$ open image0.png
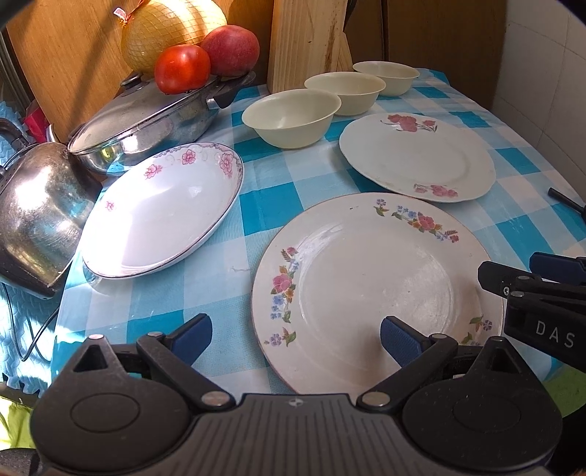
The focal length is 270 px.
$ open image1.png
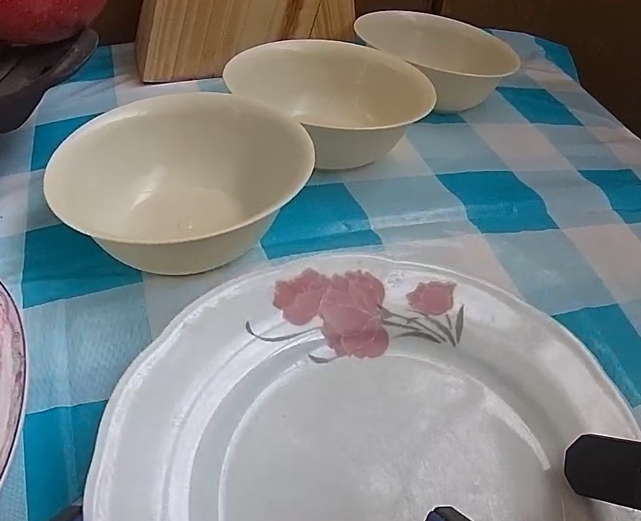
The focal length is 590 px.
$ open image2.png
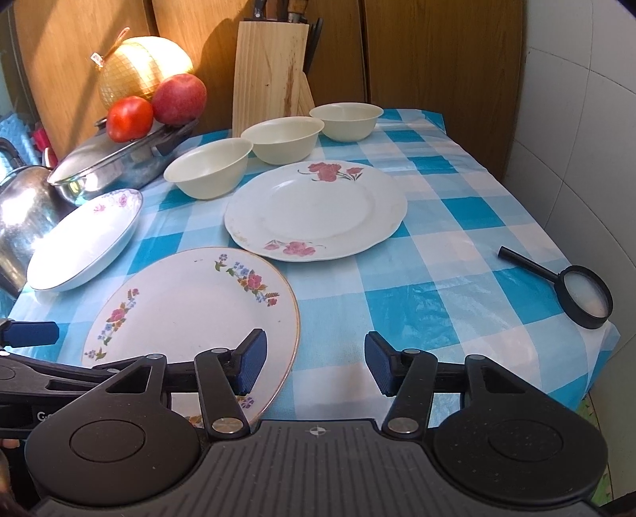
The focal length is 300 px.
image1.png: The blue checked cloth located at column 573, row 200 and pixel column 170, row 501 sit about 29.8 centimeters from each other.
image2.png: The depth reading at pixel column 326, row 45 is 42.9 centimeters.
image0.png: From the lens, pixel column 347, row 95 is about 29.5 centimeters away.
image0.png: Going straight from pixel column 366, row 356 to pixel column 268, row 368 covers 6.2 centimeters.
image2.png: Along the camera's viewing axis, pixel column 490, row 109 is 51.5 centimeters out.
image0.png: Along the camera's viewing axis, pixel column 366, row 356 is 15.2 centimeters out.
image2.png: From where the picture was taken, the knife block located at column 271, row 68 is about 39.2 centimeters away.
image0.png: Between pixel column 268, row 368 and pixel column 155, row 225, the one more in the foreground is pixel column 268, row 368.
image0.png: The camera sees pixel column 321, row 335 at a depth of 16.3 centimeters.
